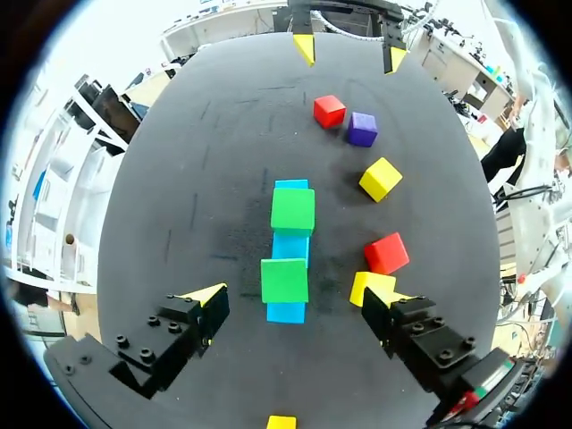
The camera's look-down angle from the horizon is 72 deg.
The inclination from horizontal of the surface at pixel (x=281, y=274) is 1 deg.
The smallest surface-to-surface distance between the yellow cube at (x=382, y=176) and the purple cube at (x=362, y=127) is 36 millimetres.
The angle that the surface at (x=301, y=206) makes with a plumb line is 89 deg.
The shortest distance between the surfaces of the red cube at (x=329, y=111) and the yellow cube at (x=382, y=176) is 81 millimetres.
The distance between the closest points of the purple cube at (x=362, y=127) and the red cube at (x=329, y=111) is 12 millimetres.
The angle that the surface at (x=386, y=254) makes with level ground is 2 deg.
